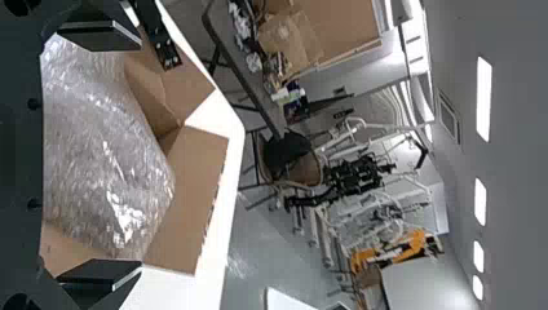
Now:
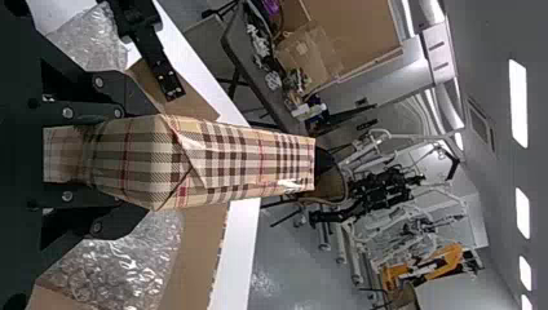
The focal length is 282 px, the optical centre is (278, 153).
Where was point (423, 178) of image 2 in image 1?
[394, 167]
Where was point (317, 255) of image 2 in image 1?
[290, 238]
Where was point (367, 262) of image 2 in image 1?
[338, 247]
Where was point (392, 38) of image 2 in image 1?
[371, 28]
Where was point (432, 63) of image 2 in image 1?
[408, 56]
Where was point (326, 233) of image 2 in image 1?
[300, 217]
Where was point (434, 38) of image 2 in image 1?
[412, 31]
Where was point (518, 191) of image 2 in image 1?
[478, 181]
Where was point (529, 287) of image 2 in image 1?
[481, 269]
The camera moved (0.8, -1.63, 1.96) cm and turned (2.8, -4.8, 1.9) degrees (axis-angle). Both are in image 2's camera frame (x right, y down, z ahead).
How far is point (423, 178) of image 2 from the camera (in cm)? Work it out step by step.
Match in image 1: (394, 167)
Lens distortion: small
Without the rotation = (394, 167) rotated by (-2.8, 4.8, -1.9) degrees = (424, 177)
Parallax in x = 424 - 423 = 1 px, too small to triangulate
Depth ≈ 289.3 cm
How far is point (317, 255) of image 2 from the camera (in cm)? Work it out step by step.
Match in image 1: (290, 238)
Lens distortion: small
Without the rotation = (290, 238) rotated by (-2.8, 4.8, -1.9) degrees = (317, 253)
Parallax in y = 253 - 255 = -2 px, too small to triangulate
Depth ≈ 325.0 cm
